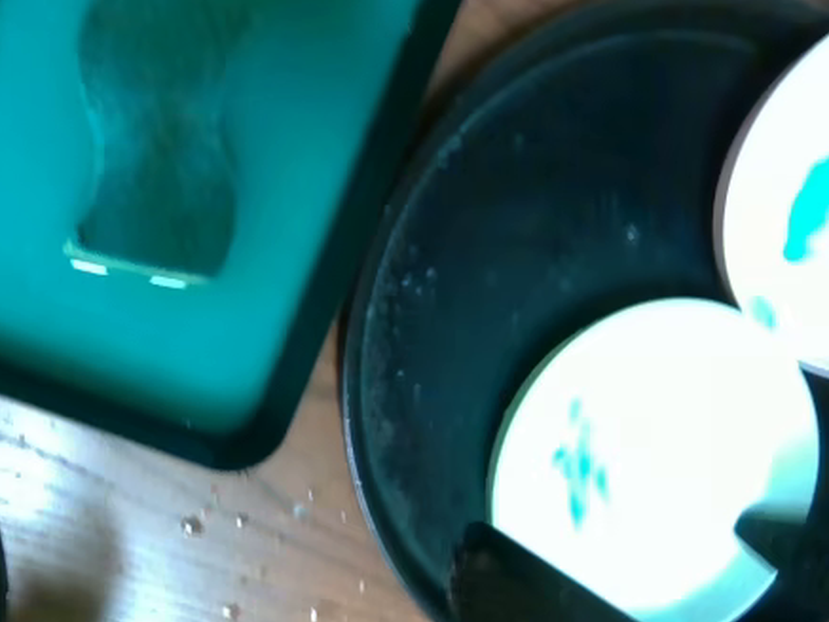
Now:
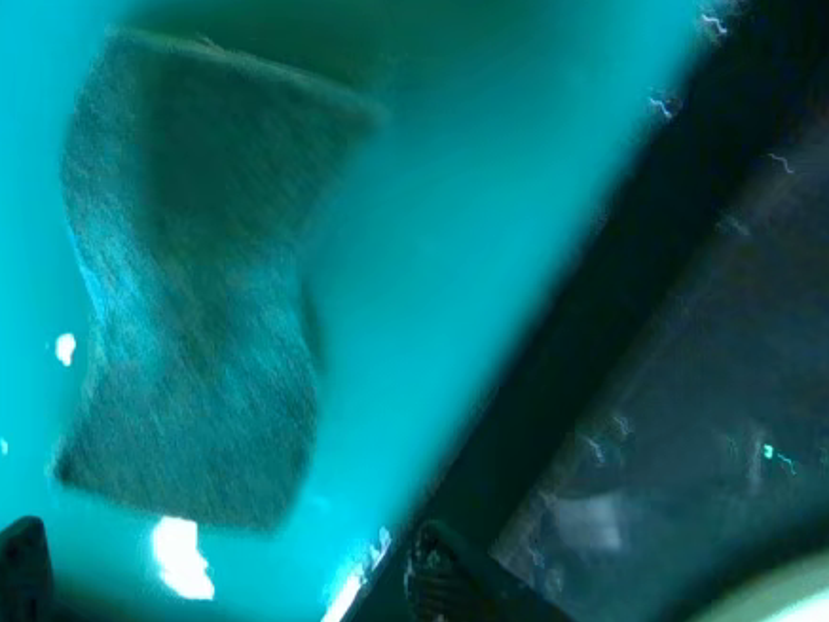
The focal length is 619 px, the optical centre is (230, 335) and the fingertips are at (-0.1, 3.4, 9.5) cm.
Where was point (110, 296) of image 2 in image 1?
[108, 128]
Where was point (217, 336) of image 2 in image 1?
[175, 143]
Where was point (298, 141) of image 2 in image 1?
[214, 28]
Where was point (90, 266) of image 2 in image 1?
[94, 109]
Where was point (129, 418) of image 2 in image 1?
[122, 199]
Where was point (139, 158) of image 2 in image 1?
[125, 37]
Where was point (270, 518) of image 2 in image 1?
[213, 268]
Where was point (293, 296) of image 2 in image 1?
[216, 126]
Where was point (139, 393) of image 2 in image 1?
[127, 183]
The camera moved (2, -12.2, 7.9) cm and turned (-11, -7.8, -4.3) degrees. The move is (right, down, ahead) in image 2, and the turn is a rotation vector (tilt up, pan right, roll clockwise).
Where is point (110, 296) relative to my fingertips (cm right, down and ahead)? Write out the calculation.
Same point in image 1: (108, 128)
Lens distortion: small
Without the rotation = (108, 128) rotated by (11, 7.8, 4.3) degrees = (209, -17)
Shift in y = -17 - 296 = -313 px
Pixels from centre = -17 - 335 = -352 px
Depth = (focal length × move down - pixels from centre × move ahead) / shift = (619 × (-12.2) - (-352) × 7.9) / (-313) = (-7551.8 - (-2780.8)) / (-313) = -4771 / (-313) = 15.2 cm
Right of the camera = (x - centre x) × depth / focal length = (110 - 230) × 15.2 / 619 = -2.9 cm
Down from the camera = (y - centre y) × depth / focal length = (296 - 335) × 15.2 / 619 = -1.0 cm
Offset = (right, down, depth) - fingertips = (-2.9, -1.0, 15.2) - (-0.1, 3.4, 9.5) = (-2.8, -4.4, 5.7) cm
Is that point where the fingertips would close? no
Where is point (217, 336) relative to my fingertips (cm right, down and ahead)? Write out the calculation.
Same point in image 1: (175, 143)
Lens distortion: small
Without the rotation = (175, 143) rotated by (11, 7.8, 4.3) degrees = (279, 2)
Shift in y = 2 - 336 = -334 px
Pixels from centre = 2 - 335 = -333 px
Depth = (focal length × move down - pixels from centre × move ahead) / shift = (619 × (-12.2) - (-333) × 7.9) / (-334) = (-7551.8 - (-2630.7)) / (-334) = -4921.1 / (-334) = 14.7 cm
Right of the camera = (x - centre x) × depth / focal length = (217 - 230) × 14.7 / 619 = -0.3 cm
Down from the camera = (y - centre y) × depth / focal length = (336 - 335) × 14.7 / 619 = 0.0 cm
Offset = (right, down, depth) - fingertips = (-0.3, 0.0, 14.7) - (-0.1, 3.4, 9.5) = (-0.2, -3.4, 5.2) cm
Is that point where the fingertips would close? no
